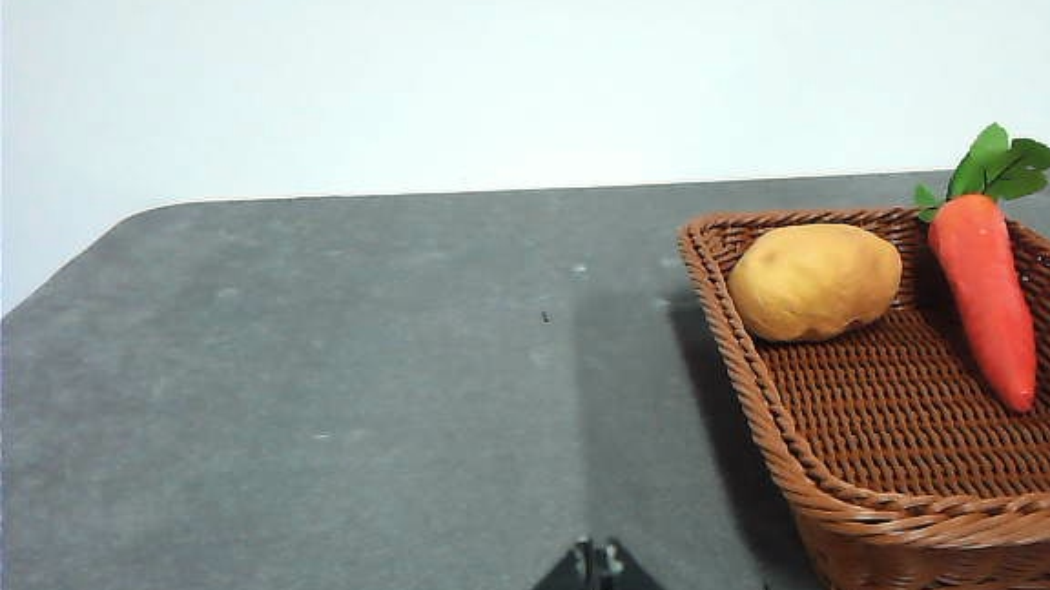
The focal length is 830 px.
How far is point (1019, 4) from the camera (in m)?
0.699
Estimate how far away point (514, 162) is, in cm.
72.6
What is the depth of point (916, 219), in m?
0.490
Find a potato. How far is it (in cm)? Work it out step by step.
Location: (815, 281)
Endpoints: (814, 224), (814, 339)
Apparent size = 339 - 224 = 115 px
Real size: about 6.2 cm
Distance = focal length * real size / apparent size = 830 * 6.2 / 115 = 44.7 cm
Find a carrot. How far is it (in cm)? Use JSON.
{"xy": [998, 170], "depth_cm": 46.0}
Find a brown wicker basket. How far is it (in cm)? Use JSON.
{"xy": [937, 499], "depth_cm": 24.4}
